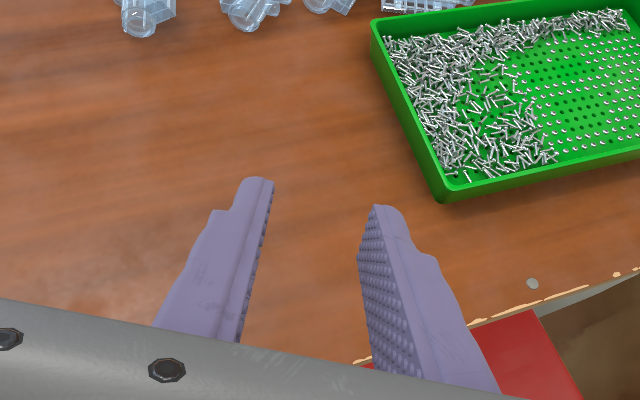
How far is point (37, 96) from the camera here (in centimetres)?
35.4

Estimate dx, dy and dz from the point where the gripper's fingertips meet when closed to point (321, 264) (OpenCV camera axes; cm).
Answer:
(0.2, 3.3, 13.6)

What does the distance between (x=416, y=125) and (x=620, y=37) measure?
0.769 feet

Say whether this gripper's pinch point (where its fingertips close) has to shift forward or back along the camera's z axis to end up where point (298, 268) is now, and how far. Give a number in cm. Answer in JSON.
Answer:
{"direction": "forward", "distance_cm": 13.3}

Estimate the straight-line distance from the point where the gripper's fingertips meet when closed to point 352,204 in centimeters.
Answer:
16.1

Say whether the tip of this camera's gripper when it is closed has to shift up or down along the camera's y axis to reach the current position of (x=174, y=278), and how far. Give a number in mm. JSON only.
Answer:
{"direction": "down", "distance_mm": 39}

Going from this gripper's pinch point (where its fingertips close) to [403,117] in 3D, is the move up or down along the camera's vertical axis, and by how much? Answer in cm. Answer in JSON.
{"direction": "up", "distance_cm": 6.8}

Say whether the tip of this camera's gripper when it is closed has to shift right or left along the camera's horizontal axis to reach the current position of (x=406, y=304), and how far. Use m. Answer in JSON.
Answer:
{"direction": "right", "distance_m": 0.021}

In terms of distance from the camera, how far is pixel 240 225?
0.136 metres

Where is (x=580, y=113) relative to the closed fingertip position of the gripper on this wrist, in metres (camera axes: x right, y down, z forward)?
(0.203, -0.075, 0.208)

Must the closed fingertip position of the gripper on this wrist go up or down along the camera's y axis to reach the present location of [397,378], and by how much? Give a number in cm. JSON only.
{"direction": "down", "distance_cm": 1.8}

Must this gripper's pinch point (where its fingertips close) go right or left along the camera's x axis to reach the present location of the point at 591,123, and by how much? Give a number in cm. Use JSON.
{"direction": "right", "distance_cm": 21.0}

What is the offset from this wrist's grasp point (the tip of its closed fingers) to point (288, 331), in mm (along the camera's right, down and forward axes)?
(-17, 70, 114)

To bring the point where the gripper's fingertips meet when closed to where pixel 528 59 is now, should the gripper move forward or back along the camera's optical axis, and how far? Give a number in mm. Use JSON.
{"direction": "forward", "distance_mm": 228}

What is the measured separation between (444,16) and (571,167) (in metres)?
0.153

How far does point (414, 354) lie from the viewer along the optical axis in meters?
0.104

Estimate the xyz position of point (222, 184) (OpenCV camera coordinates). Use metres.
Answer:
(-0.065, -0.010, 0.340)

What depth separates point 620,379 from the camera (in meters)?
0.672

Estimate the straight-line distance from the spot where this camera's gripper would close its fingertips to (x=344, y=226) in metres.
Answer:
0.152
